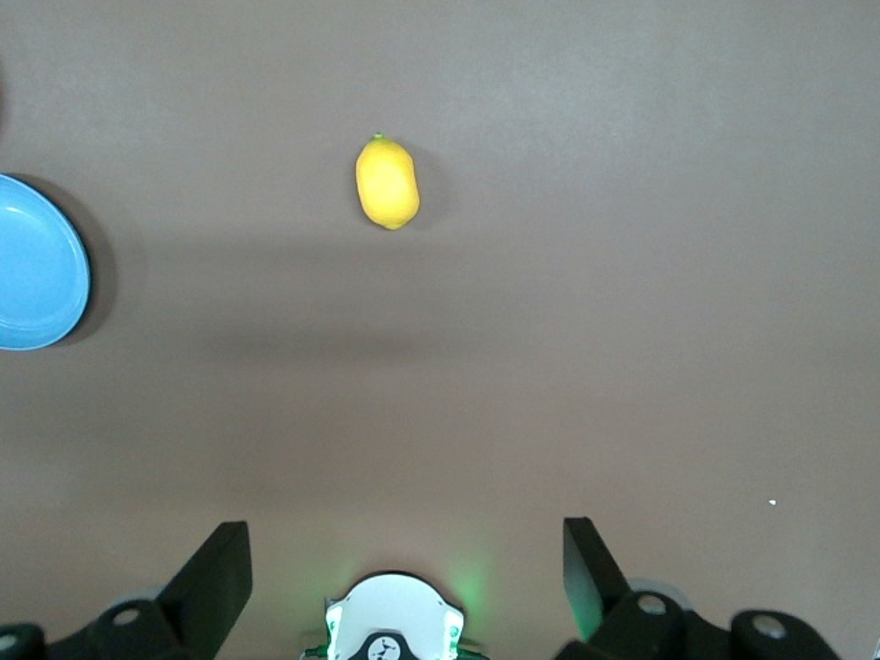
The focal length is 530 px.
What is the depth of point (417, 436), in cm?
64.8
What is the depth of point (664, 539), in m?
0.682
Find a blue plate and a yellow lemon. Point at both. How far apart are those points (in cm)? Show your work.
Blue plate: pixel (44, 261), depth ≈ 58.8 cm
Yellow lemon: pixel (382, 171), depth ≈ 49.3 cm
Offset in the image plane ≈ 39.5 cm
Depth offset = 58.8 - 49.3 = 9.5 cm
Total distance = √(offset in the image plane² + depth offset²) = √(39.5² + 9.5²) = 40.6 cm
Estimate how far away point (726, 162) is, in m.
0.536
